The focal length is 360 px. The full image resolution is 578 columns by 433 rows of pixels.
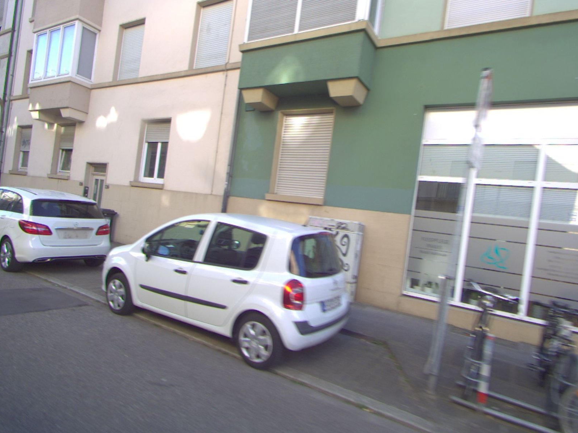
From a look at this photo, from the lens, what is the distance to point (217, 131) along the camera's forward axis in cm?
978

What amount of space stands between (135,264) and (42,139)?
13.5 m

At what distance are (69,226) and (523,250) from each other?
838 centimetres

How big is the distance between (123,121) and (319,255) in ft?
33.3

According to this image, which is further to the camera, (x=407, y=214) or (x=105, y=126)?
(x=105, y=126)

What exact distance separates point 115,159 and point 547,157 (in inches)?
471

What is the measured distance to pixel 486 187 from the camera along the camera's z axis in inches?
253

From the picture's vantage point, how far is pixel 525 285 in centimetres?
596

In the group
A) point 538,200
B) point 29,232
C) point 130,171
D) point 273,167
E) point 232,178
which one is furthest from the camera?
point 130,171

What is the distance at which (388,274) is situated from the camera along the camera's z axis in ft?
22.9

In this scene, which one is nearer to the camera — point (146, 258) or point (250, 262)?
point (250, 262)

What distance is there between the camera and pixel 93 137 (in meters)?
13.0

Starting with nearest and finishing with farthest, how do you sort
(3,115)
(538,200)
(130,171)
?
(538,200)
(130,171)
(3,115)

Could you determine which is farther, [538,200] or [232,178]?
[232,178]

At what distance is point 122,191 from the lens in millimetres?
11801

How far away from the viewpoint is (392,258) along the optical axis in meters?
6.95

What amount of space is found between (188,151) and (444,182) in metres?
6.95

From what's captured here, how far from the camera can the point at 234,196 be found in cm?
926

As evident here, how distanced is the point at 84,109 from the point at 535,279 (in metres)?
14.5

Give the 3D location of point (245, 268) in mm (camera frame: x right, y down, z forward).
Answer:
(-509, 588, 4153)

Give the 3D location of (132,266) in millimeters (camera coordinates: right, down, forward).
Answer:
(-2143, 663, 4912)

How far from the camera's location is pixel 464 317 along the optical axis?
6186 mm

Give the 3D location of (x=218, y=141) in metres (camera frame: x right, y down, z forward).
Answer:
(-1.91, -1.96, 9.73)
